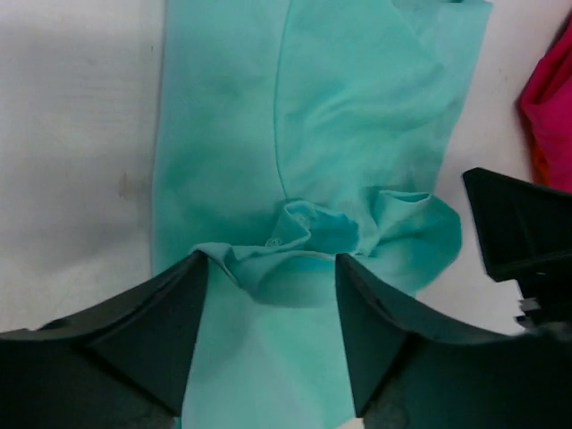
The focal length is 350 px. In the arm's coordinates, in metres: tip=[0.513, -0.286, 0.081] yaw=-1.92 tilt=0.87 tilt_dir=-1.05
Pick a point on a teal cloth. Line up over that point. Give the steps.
Teal cloth: pixel (310, 112)
Going straight down, the gripper lands at: (215, 229)
Error right in the image ≈ 0.061 m
Error up in the image ≈ 0.061 m
Image right, in the arm's axes = (cos(yaw), sin(yaw)) = (cos(-1.92), sin(-1.92)) = (-0.342, -0.940)
Image up, in the arm's axes = (-sin(yaw), cos(yaw)) = (0.940, -0.342)
Move = error right · image right + error up · image up = 0.061 · (-0.342, -0.940) + 0.061 · (0.940, -0.342) = (0.036, -0.078) m
Goal = tip + move = (0.513, -0.286) + (0.036, -0.078) = (0.549, -0.364) m
Distance to move = √(0.036² + (-0.078)²) = 0.086 m
Lined up already (within 0.02 m)? 0.086 ≥ 0.02, so no
